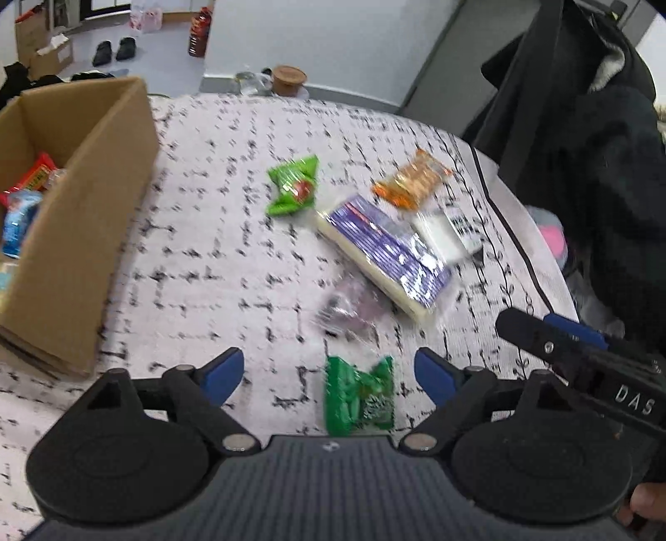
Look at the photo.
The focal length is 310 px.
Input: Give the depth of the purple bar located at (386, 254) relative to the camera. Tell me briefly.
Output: 22.1 cm or so.
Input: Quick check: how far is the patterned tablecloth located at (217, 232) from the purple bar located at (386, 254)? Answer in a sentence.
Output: That's roughly 12.8 cm.
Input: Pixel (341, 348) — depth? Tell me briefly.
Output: Around 20.8 cm.
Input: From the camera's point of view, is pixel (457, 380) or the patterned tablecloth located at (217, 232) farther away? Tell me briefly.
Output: Probably the patterned tablecloth located at (217, 232).
